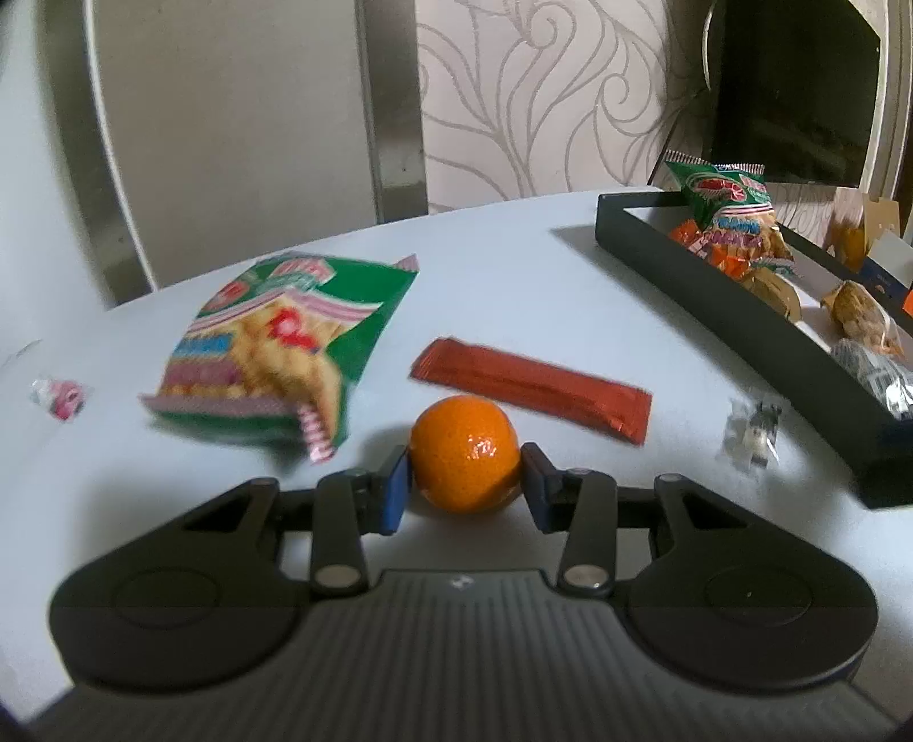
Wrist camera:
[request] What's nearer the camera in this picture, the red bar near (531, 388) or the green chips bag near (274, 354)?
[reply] The green chips bag, by the look of it.
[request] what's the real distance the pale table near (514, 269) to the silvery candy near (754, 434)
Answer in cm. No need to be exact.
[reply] Roughly 20 centimetres in a straight line.
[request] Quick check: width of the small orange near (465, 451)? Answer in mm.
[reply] Somewhere near 35 millimetres.
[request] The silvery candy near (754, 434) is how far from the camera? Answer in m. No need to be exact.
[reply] 0.17 metres.
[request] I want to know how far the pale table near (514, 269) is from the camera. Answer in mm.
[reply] Approximately 305 millimetres.
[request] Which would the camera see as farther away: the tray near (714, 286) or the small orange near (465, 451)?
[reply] The tray is deeper.
